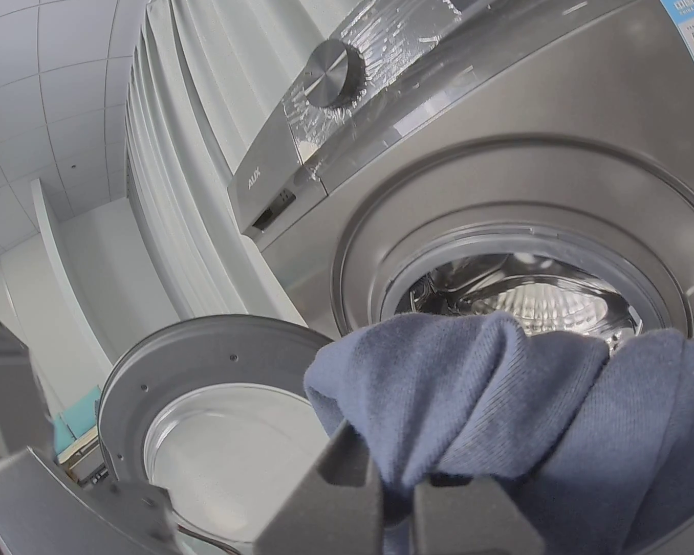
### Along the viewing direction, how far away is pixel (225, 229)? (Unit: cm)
Around 127.1 centimetres

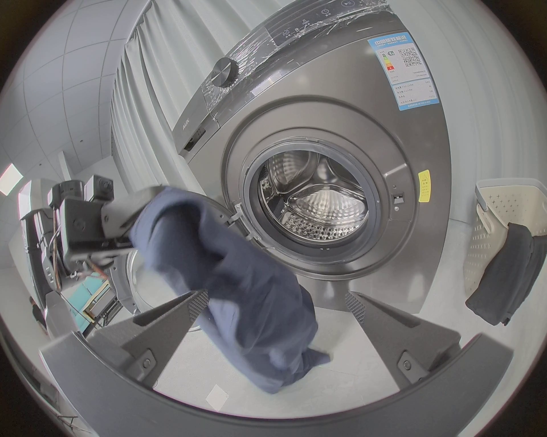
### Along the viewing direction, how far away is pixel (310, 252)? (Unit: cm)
Around 41.9 centimetres

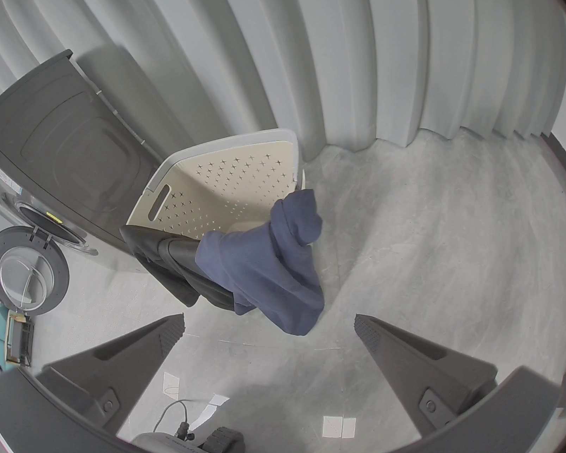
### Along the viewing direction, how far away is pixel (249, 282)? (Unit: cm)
Around 22.0 centimetres

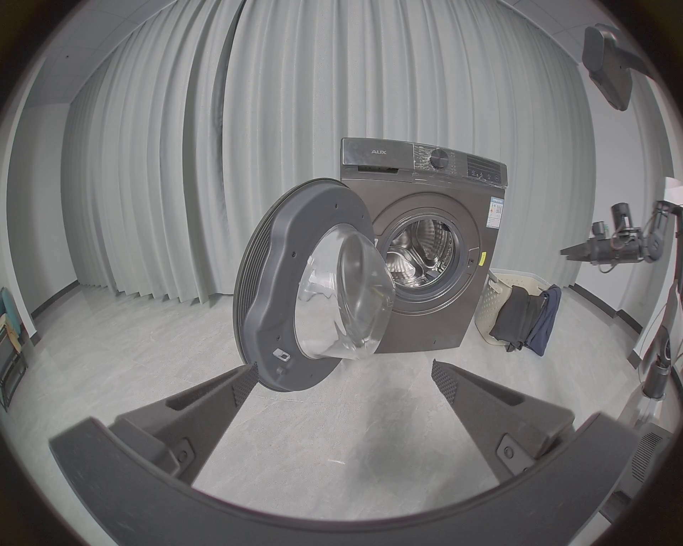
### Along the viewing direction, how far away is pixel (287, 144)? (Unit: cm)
Around 86.1 centimetres

